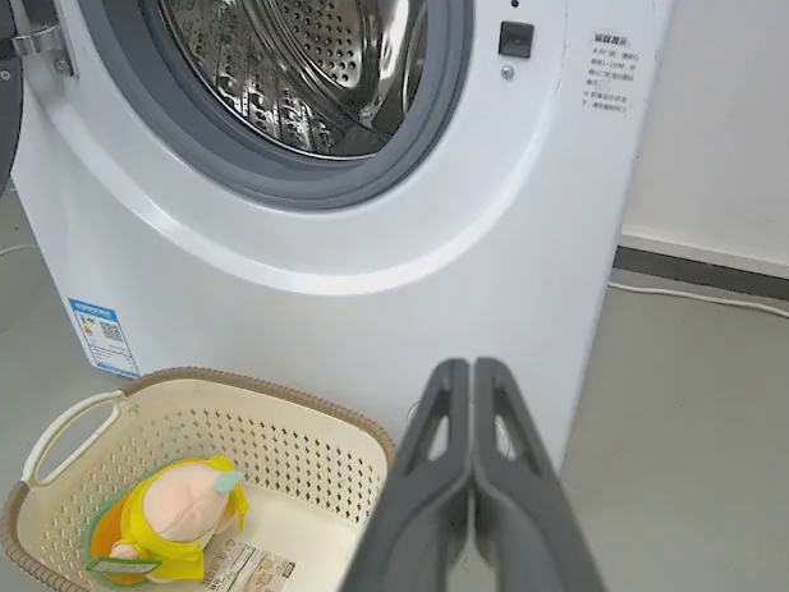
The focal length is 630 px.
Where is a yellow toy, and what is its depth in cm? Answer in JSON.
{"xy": [155, 529], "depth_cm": 52.1}
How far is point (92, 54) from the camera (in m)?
0.54
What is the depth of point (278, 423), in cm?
63.4
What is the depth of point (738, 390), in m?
0.87
